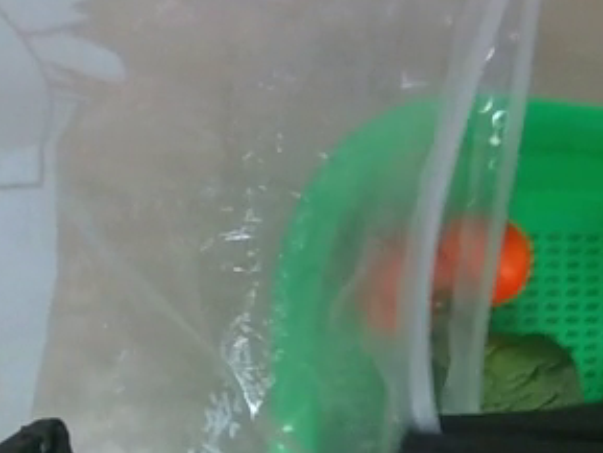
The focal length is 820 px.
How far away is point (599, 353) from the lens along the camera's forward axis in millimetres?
387

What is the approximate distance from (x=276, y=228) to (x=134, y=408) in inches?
3.49

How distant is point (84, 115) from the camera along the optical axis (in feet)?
1.042

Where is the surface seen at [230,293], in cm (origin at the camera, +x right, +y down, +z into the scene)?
(-2.8, 2.7, 33.7)

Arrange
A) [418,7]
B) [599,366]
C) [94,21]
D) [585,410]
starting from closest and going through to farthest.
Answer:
[585,410]
[94,21]
[418,7]
[599,366]

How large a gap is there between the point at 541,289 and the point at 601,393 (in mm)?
63

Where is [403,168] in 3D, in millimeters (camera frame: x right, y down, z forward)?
(32, -18, 253)

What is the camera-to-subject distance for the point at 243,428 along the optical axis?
0.341 meters

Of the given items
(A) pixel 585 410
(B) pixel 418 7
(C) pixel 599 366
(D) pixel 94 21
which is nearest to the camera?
(A) pixel 585 410

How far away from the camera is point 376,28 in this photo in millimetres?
350

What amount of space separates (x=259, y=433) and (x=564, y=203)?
0.168 m

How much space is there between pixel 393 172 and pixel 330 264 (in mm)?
35

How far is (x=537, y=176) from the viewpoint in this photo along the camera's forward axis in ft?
1.086

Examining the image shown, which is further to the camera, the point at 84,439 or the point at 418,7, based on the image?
the point at 418,7

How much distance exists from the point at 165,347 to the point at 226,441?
0.152ft

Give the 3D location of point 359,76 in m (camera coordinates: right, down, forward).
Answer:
(0.026, -0.065, 0.349)

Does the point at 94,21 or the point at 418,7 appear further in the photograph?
the point at 418,7

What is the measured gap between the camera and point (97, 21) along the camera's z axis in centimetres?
31.7

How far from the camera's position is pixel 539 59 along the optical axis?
1.232ft

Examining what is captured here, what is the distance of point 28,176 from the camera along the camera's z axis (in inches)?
12.33

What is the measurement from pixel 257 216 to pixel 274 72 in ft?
0.197

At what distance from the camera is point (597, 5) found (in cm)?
38.4
